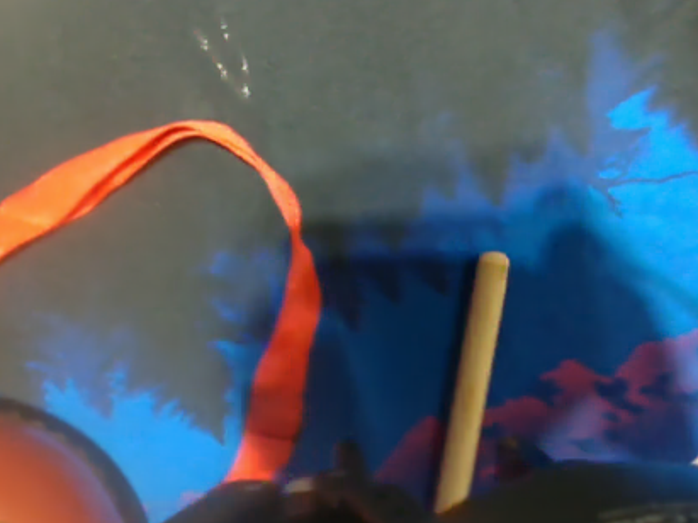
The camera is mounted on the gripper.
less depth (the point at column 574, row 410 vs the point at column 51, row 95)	point at column 51, row 95
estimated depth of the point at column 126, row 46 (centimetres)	34.7
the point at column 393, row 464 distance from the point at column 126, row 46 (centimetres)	24.2
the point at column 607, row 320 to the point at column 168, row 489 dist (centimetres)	23.8
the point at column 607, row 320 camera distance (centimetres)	39.7
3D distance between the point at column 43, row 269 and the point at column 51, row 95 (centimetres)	8.1
